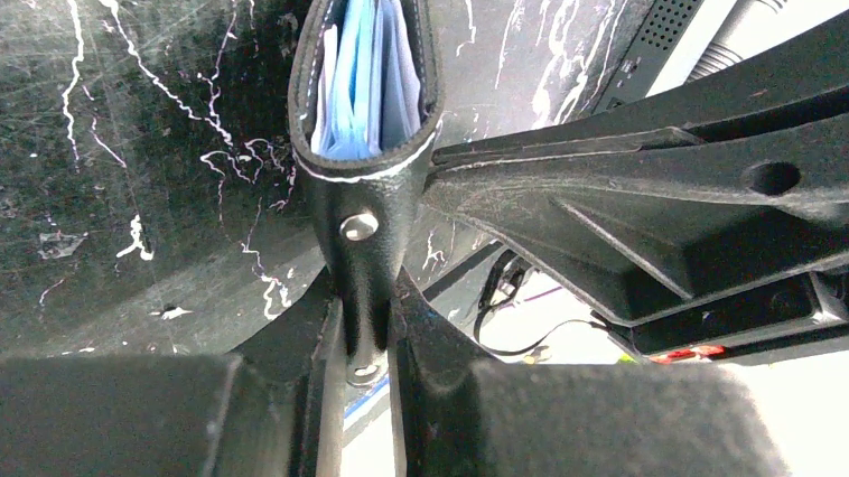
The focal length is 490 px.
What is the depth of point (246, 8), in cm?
10.9
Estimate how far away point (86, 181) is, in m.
0.105
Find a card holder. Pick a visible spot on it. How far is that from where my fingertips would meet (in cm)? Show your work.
Where the fingertips would meet: pixel (366, 270), depth ≈ 14.9 cm
Card holder: pixel (361, 192), depth ≈ 8.0 cm
Ahead = object depth − fingertip depth = 8.0 − 14.9 = -6.9 cm
Right of the fingertips ≈ 0.0 cm
Down from the fingertips ≈ -2.1 cm
Distance = √(ahead² + right² + down²) = √((-6.9)² + 0.0² + (-2.1)²) = 7.2 cm
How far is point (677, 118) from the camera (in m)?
0.117
